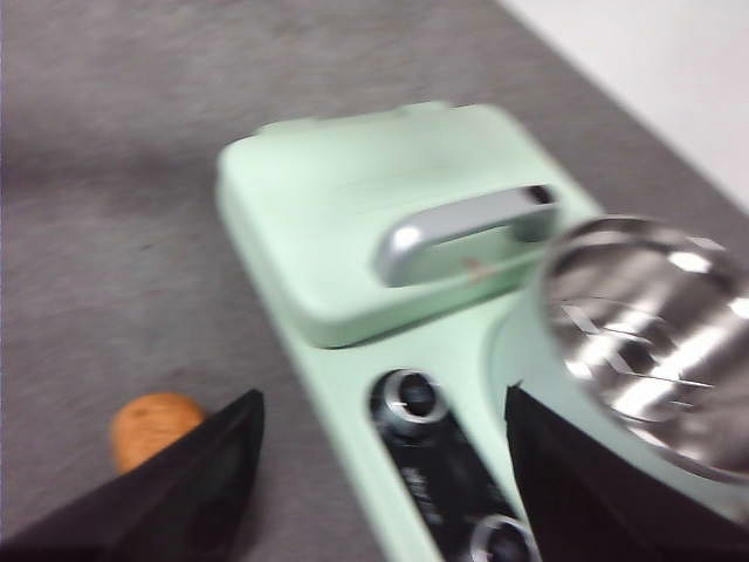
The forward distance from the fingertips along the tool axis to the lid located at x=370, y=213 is 24.0 centimetres.
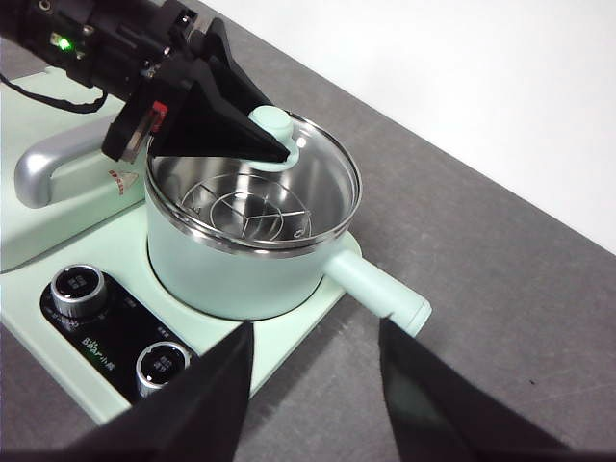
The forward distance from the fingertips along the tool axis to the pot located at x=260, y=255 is 14.6 centimetres.
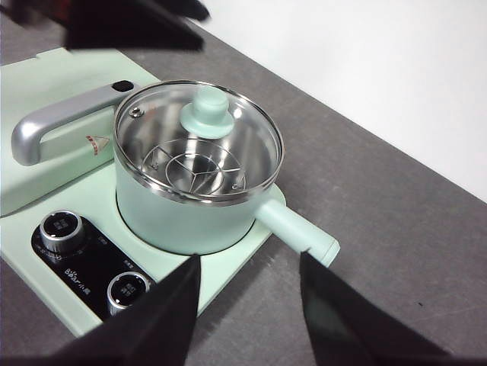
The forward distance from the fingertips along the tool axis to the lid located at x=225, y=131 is 19.3 centimetres.
